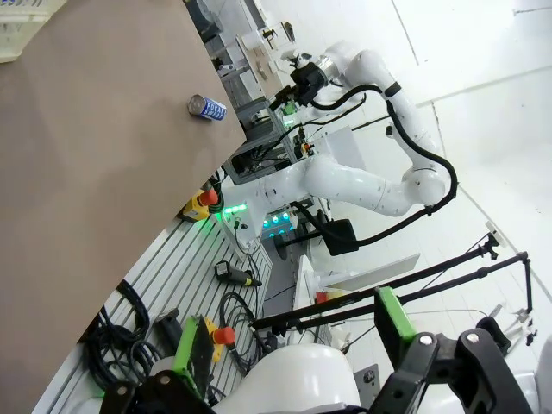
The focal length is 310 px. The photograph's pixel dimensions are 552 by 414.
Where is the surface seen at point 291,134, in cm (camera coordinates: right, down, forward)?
(8.6, -83.6, 287.5)

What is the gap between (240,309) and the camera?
0.932 metres

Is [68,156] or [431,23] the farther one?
[431,23]

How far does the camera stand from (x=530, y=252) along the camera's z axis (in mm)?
2568

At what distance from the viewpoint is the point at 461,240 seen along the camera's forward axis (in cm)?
330.6

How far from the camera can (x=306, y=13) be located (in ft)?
13.152

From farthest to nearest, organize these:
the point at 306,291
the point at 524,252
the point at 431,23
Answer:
the point at 431,23
the point at 306,291
the point at 524,252

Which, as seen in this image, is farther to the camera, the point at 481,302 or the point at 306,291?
the point at 481,302

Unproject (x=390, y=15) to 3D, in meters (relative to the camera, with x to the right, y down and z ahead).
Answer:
(1.613, -3.083, 3.730)

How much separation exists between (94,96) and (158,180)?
193 millimetres

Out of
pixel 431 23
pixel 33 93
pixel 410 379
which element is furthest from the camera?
pixel 431 23

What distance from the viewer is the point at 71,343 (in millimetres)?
274

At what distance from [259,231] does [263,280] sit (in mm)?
219

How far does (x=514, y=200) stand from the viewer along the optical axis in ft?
10.881

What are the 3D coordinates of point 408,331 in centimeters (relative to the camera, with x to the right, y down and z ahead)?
(4.5, 3.8, 9.9)

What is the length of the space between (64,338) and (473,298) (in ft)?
10.641

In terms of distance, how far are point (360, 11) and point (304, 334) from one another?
15.164 feet

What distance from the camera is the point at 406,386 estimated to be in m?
0.071

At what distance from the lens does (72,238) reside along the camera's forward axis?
0.324 meters

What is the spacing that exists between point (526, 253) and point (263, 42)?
250.9cm

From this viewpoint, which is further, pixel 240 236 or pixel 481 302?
pixel 481 302

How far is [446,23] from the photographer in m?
3.549

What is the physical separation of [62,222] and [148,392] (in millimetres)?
323
